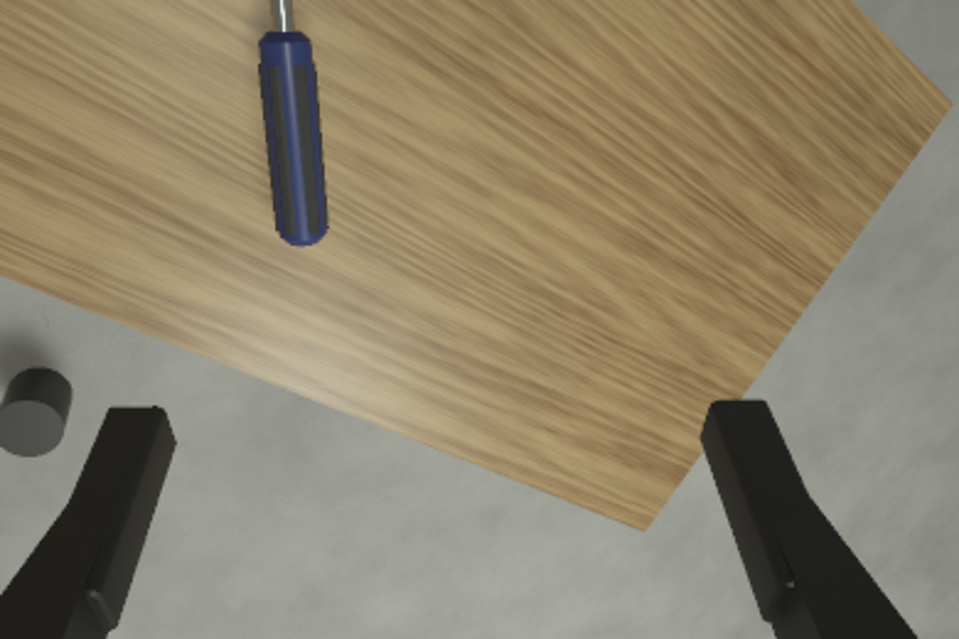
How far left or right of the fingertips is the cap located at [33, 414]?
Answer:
13.7 cm left
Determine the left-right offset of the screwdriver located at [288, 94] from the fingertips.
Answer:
4.8 cm left
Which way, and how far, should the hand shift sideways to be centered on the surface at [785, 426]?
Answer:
18.6 cm right
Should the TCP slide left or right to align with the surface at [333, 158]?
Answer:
left
